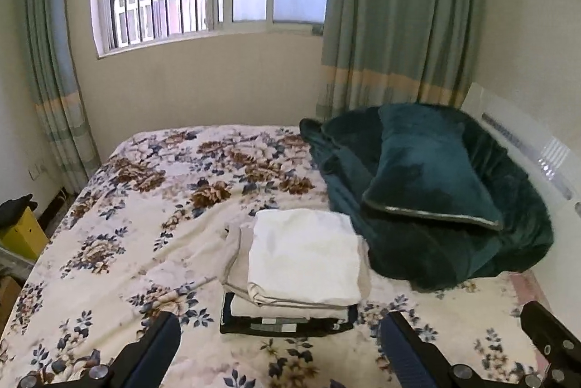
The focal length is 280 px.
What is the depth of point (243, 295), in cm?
58.9
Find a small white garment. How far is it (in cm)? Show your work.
Pixel: (304, 256)
Opposite edges: (248, 255), (361, 258)
Span in the image = √((361 - 248)² + (258 - 255)²) = 113 px
Real span ≈ 25.5 cm
Distance from the camera = focal length · real span / span in the image = 280 · 25.5 / 113 = 63.2 cm
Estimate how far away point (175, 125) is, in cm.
177.9
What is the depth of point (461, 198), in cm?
70.9
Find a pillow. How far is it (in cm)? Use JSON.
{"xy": [425, 176], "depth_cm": 77.6}
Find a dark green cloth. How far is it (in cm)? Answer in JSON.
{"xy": [433, 253], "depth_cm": 74.6}
